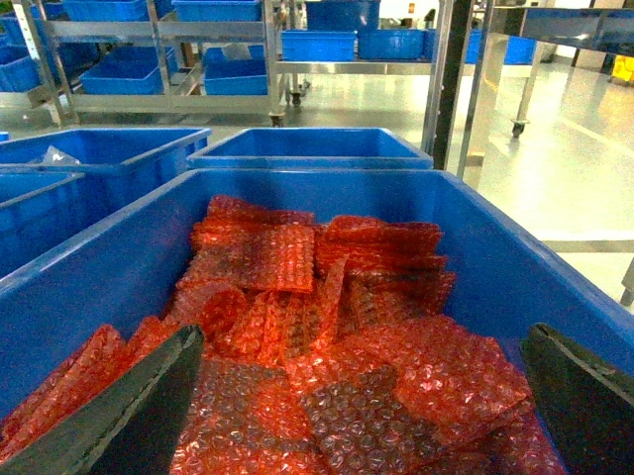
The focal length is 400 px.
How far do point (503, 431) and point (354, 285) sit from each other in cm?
21.7

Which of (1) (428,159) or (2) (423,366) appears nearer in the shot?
(2) (423,366)

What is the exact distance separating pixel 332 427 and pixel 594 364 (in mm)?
175

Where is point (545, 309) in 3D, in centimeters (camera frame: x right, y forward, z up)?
(14.2, 25.3, -4.1)

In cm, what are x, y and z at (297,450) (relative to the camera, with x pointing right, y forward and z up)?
(-1.4, 21.9, -11.4)

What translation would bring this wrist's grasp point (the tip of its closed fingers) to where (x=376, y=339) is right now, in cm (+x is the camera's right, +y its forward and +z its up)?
(3.0, 19.3, -4.7)

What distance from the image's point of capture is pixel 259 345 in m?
0.306

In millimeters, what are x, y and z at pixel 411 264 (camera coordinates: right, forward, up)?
(98, 444, -21)

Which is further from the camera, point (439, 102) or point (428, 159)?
point (439, 102)

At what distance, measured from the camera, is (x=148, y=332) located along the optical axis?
27.7 centimetres

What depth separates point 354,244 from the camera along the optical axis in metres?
0.455

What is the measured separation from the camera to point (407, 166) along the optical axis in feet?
1.841

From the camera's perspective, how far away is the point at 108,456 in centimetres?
6.2

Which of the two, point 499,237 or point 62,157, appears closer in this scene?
point 499,237

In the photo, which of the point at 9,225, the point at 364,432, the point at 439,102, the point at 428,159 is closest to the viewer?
the point at 364,432

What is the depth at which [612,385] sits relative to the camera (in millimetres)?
78

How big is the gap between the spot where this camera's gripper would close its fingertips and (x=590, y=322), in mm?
172

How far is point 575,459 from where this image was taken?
0.273 ft

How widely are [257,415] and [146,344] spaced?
8.8 cm

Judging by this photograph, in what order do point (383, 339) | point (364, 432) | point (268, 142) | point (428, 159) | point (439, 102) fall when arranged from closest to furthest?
point (364, 432) < point (383, 339) < point (428, 159) < point (439, 102) < point (268, 142)

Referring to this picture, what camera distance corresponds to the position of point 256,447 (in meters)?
0.217

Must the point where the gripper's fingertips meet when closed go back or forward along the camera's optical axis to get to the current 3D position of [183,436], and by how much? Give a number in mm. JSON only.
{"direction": "forward", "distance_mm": 114}

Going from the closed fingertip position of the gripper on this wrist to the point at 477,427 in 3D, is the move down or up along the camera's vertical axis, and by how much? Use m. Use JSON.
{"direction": "down", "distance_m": 0.082}

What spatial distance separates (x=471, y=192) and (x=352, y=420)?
0.292 m

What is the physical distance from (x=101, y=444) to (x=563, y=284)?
249 millimetres

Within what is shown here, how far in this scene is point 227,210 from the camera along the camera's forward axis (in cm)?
50.0

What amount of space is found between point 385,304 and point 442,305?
0.083 metres
